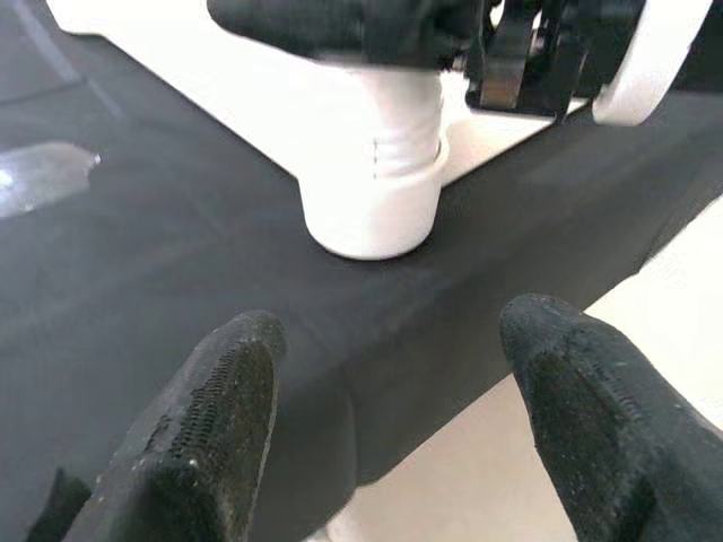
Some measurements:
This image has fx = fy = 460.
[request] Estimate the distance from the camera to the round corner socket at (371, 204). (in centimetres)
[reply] 18.1 centimetres.
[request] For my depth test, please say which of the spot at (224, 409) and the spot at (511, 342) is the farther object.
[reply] The spot at (511, 342).
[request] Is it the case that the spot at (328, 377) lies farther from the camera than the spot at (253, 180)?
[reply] No.
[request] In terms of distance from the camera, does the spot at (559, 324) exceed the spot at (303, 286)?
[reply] No.
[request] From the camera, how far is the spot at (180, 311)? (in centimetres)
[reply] 18.2 centimetres.
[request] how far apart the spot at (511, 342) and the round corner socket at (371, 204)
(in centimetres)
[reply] 9.9 centimetres.
